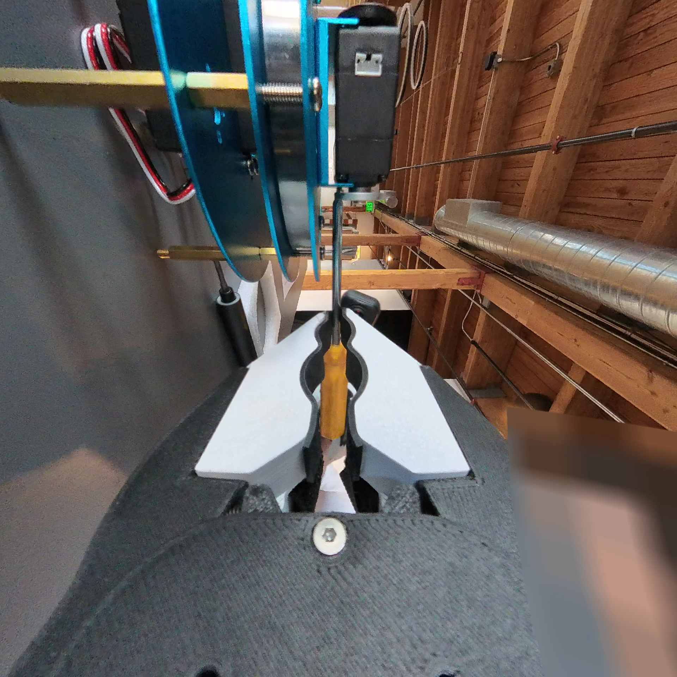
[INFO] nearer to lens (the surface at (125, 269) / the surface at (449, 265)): the surface at (125, 269)
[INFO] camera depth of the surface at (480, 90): 4.0 metres
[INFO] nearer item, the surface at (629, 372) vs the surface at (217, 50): the surface at (217, 50)
